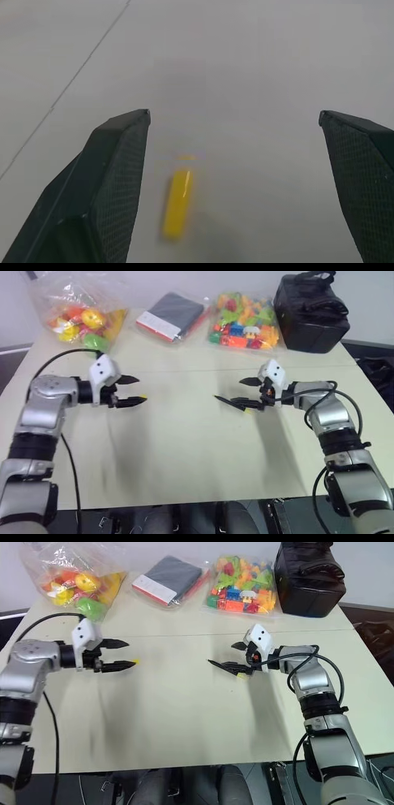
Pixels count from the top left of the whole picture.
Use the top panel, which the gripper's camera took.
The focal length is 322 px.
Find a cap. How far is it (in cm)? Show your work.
Position in the image: (177, 201)
Opposite edges: (170, 239), (184, 168)
Apparent size = sqrt((184 - 170)^2 + (239 - 168)^2) = 72 px
Physical size ≈ 3.6 cm
Distance from the camera = focal length * physical size / apparent size = 322 * 3.6 / 72 = 16.1 cm
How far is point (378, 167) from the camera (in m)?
0.07
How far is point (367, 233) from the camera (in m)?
0.07
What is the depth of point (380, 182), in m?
0.07
